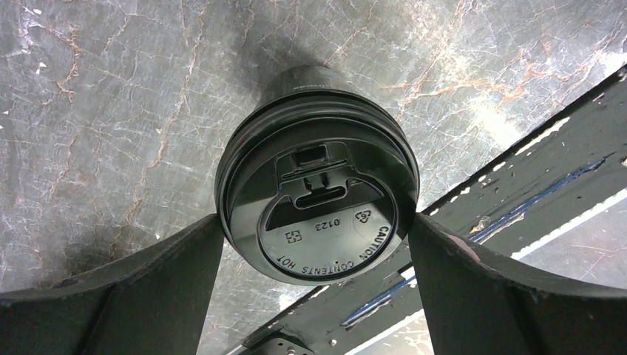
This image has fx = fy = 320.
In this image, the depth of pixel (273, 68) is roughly 0.211 meters.
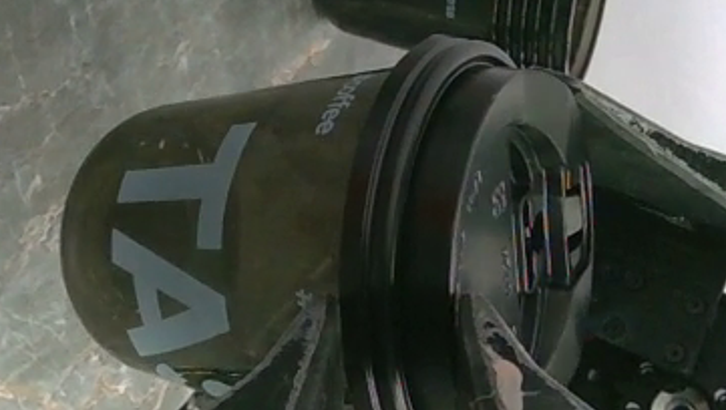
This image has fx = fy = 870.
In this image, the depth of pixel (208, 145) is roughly 0.178 meters.
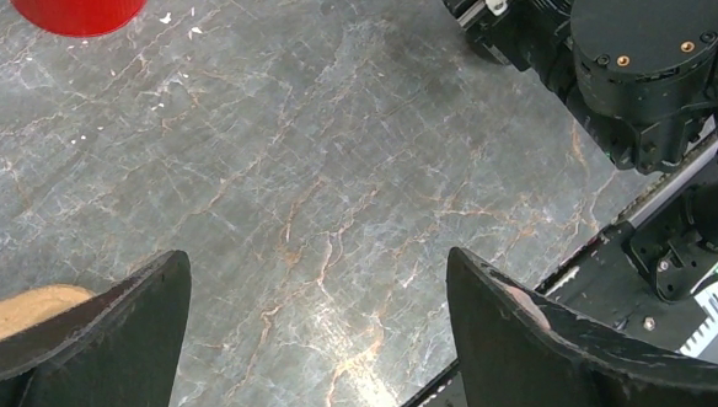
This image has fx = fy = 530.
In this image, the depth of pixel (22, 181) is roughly 0.347 meters.
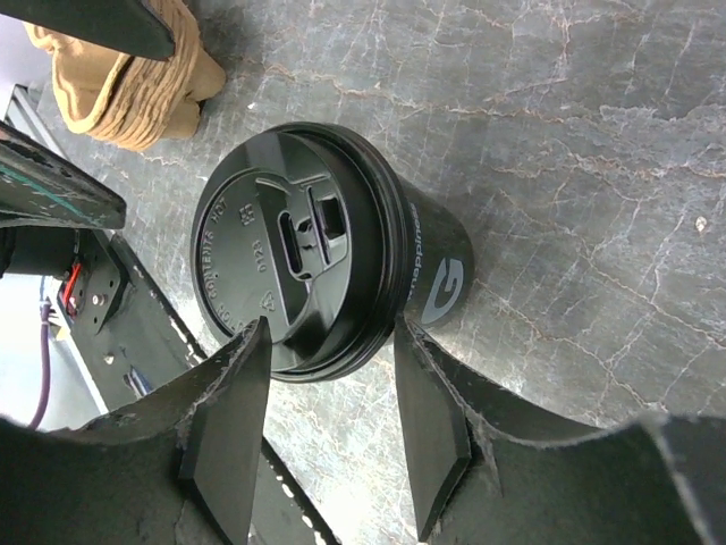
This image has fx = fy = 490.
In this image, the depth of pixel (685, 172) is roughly 0.188 meters.
